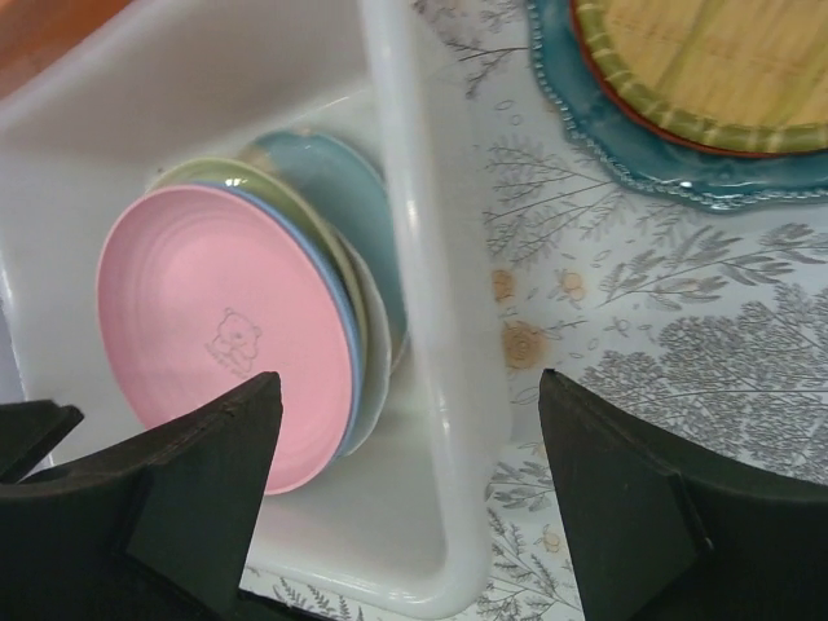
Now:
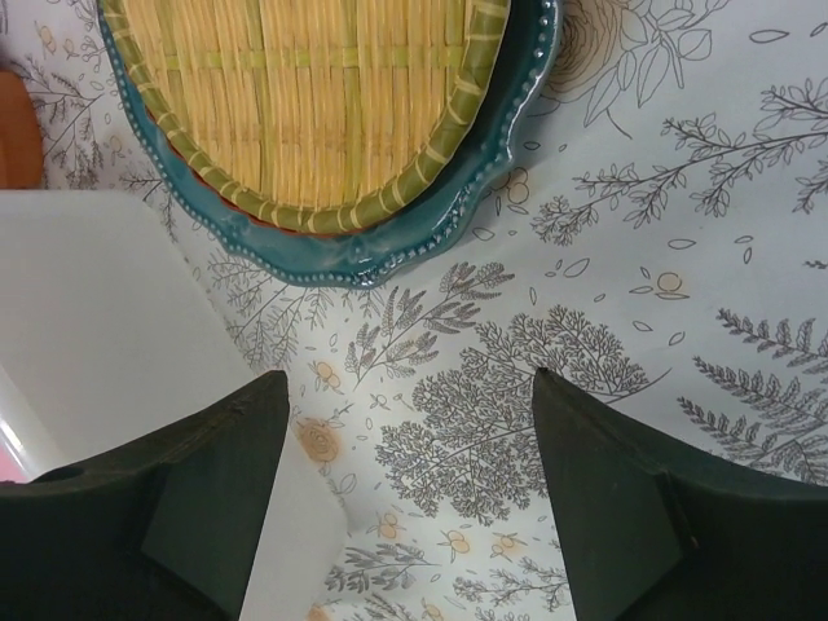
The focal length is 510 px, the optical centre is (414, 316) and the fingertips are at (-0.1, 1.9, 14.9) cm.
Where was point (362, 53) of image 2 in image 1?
out of view
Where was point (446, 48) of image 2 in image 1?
out of view
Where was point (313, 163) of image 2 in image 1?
[738, 81]
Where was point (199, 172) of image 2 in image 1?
[594, 52]
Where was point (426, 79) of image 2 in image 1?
out of view
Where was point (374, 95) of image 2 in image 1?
out of view
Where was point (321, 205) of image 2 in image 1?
[728, 121]
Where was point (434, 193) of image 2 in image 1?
out of view
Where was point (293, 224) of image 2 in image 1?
[683, 129]
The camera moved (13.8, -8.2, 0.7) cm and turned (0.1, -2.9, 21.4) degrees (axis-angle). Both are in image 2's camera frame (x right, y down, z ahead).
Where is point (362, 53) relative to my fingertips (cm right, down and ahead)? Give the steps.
Same point in image 1: out of view, so can't triangulate
Depth by eye ~ 16.7 cm
Right of the camera = (x - centre x) * depth / focal length = (362 - 414) * 16.7 / 510 = -1.7 cm
Down from the camera = (y - centre y) * depth / focal length = (53 - 316) * 16.7 / 510 = -8.6 cm
Offset = (right, down, depth) - fingertips = (-1.7, -8.6, 16.7) - (-0.1, 1.9, 14.9) = (-1.6, -10.5, 1.8) cm
Between the fingers? no
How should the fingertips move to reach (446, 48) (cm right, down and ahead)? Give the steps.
Same point in image 1: out of view, so can't triangulate
Depth by eye ~ 14.5 cm
Right of the camera = (x - centre x) * depth / focal length = (446 - 414) * 14.5 / 510 = 0.9 cm
Down from the camera = (y - centre y) * depth / focal length = (48 - 316) * 14.5 / 510 = -7.6 cm
Offset = (right, down, depth) - fingertips = (0.9, -7.6, 14.5) - (-0.1, 1.9, 14.9) = (1.0, -9.5, -0.4) cm
Between the fingers? no
